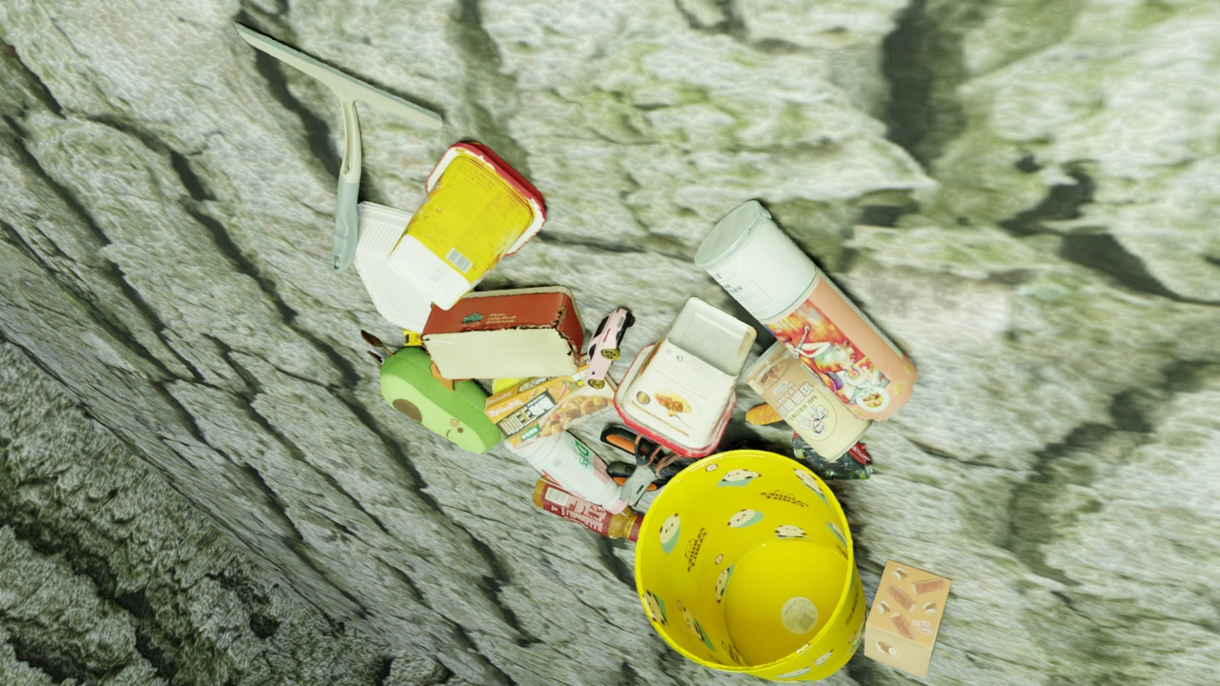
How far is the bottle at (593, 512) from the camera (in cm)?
130.2
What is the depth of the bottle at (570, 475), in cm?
121.0
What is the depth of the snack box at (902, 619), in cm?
106.4
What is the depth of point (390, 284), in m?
0.997
